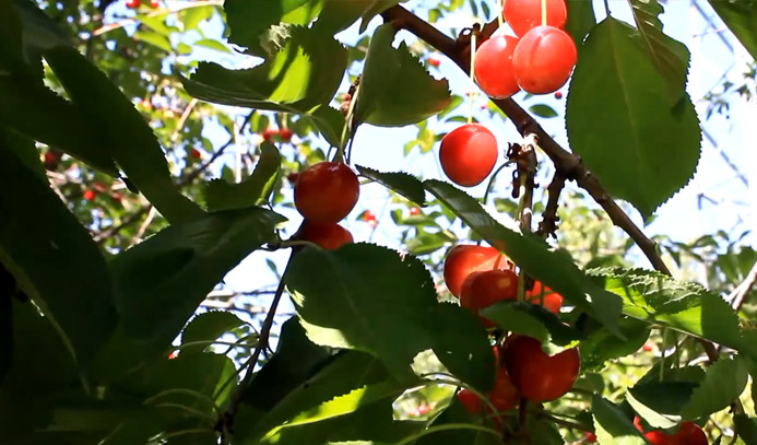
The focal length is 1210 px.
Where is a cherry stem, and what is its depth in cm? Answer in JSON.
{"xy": [472, 75], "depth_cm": 39.6}
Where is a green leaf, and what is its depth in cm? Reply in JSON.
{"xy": [387, 311], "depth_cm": 29.3}
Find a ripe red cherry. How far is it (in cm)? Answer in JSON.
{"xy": [540, 369], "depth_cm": 31.7}
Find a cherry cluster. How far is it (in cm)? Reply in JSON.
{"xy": [518, 350], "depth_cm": 32.4}
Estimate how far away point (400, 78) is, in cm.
36.7
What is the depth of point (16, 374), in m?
0.309
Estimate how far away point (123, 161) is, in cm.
32.2
